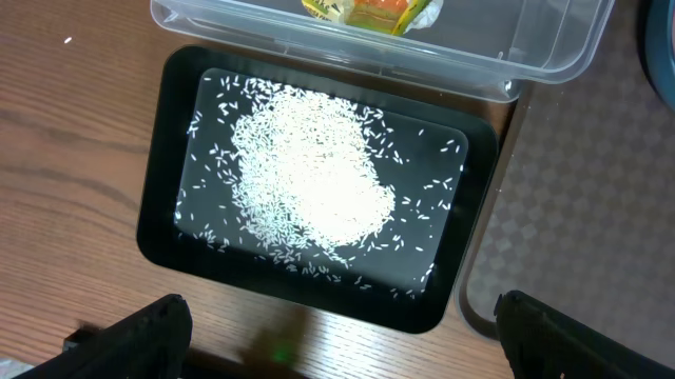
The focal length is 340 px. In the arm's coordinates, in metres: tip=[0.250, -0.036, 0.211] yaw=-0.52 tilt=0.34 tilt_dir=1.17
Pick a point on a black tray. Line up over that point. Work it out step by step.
Black tray: pixel (406, 312)
Where the gripper would land: (348, 197)
Offset right in the picture ≈ 0.055 m
Offset up in the picture ≈ -0.106 m
Picture right, in the arm's axes = (cos(yaw), sin(yaw)) = (cos(-0.52), sin(-0.52)) = (0.868, -0.497)
Picture up, in the arm's axes = (-sin(yaw), cos(yaw)) = (0.497, 0.868)
Move = offset right × picture right + offset up × picture up = 0.055 × (0.868, -0.497) + (-0.106) × (0.497, 0.868) = (-0.005, -0.119) m
New position = tip + move = (0.250, -0.036) + (-0.005, -0.119) = (0.245, -0.155) m
Distance to move = √((-0.005)² + (-0.119)²) = 0.119 m
Lined up before moving (within 0.02 m)? 0.119 ≥ 0.02, so no
